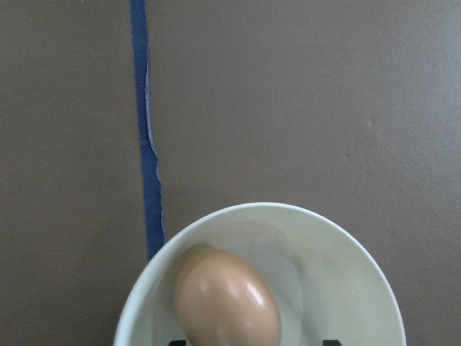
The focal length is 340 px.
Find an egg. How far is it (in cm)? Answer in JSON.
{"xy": [225, 302], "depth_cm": 14.4}
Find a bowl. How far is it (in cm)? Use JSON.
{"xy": [332, 291], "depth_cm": 17.7}
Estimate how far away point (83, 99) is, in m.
0.195
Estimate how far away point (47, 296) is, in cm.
17.0
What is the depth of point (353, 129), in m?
0.218
